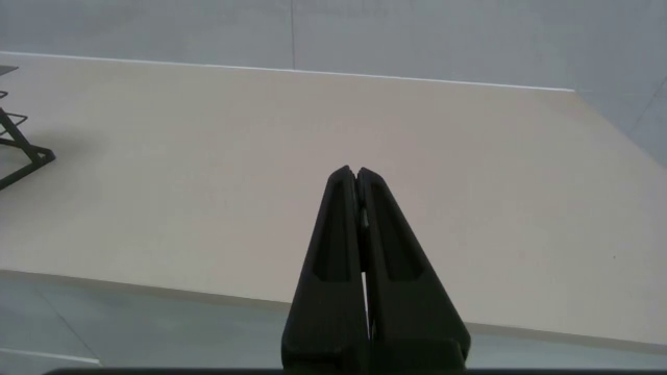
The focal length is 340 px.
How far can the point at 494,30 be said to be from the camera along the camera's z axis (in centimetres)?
64.7

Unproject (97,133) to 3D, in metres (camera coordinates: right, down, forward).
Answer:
(-0.358, -0.079, 0.511)

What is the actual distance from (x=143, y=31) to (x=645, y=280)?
92.2cm

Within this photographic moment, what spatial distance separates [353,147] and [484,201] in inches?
7.64

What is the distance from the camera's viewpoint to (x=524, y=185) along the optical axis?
44.8 centimetres

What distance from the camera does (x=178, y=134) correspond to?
51.4 centimetres

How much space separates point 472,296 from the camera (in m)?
0.325

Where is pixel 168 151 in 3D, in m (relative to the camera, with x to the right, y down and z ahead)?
(-0.235, -0.049, 0.483)

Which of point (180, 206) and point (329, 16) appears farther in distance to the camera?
point (329, 16)

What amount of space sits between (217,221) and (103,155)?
222 millimetres

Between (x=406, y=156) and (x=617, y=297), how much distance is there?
0.281 meters

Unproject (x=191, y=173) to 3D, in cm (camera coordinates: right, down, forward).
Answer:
(-18.8, -1.7, 44.9)

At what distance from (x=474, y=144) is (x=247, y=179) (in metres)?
0.344

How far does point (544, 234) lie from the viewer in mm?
385

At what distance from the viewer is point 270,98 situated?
0.616 metres

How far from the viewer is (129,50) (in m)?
0.745

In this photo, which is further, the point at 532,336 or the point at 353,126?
the point at 353,126

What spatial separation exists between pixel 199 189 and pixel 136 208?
7.4cm

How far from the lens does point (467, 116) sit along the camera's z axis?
1.934ft

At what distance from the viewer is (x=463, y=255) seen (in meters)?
0.359

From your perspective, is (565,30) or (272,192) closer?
(272,192)
